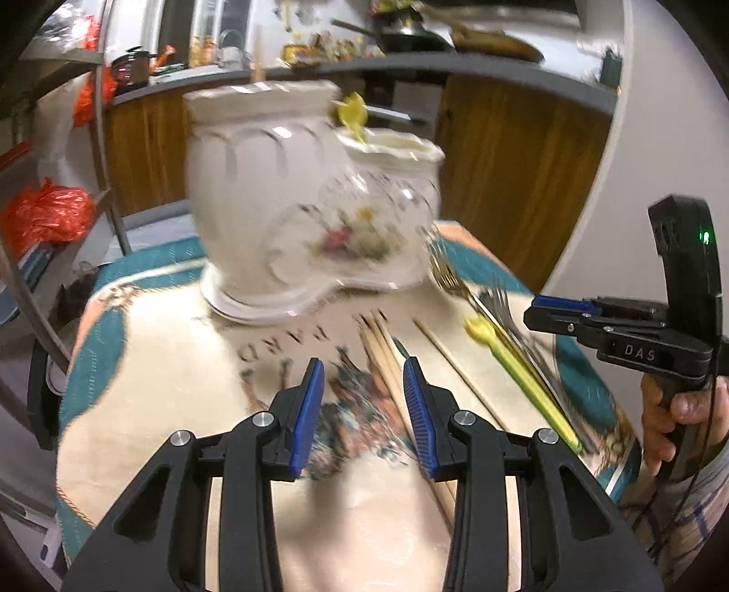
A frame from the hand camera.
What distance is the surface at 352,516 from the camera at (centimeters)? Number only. 10.6
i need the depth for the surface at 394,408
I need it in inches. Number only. 6.2
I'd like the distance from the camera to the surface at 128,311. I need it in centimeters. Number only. 17.2
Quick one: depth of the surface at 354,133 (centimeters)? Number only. 18.6
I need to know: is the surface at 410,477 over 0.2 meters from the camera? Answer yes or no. no
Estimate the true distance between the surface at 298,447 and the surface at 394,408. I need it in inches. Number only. 3.9
